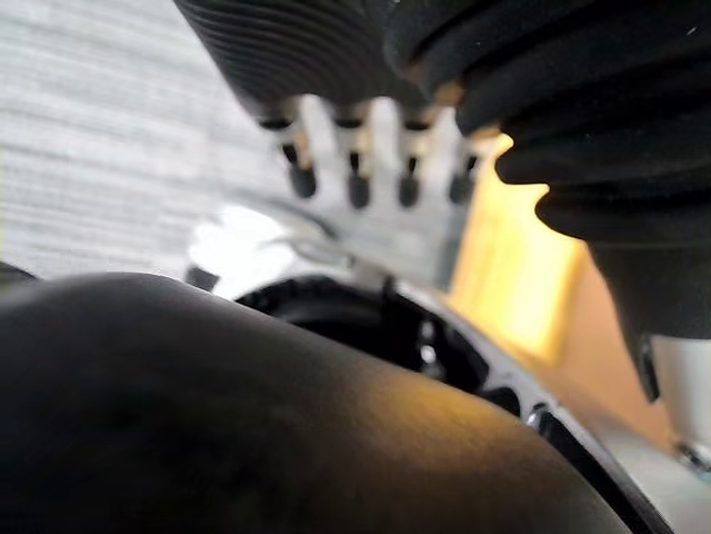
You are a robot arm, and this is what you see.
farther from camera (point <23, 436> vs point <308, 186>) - Point <308, 186>
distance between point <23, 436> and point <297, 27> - 0.080 m
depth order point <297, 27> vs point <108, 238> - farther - Point <108, 238>
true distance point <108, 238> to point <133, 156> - 0.131 m
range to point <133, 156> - 0.506 m
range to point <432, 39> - 0.057 m
